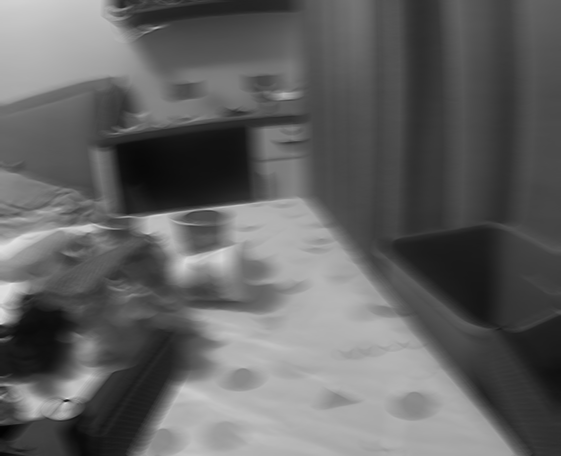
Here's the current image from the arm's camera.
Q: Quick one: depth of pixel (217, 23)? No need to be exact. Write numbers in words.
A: one hundred eighty-seven centimetres
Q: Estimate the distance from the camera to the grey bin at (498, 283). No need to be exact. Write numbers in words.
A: fifty-one centimetres
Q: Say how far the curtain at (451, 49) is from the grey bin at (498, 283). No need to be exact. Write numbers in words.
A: thirty-eight centimetres
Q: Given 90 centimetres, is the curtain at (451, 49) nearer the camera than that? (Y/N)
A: Y
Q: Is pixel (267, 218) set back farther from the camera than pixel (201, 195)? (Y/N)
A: N
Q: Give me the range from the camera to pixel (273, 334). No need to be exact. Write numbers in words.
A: thirty-seven centimetres
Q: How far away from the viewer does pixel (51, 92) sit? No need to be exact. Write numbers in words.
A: one hundred seventy-seven centimetres
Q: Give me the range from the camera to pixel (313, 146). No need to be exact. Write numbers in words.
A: one hundred forty centimetres
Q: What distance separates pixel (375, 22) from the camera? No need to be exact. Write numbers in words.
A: sixty-five centimetres
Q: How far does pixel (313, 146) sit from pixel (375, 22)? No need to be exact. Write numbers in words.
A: seventy-six centimetres
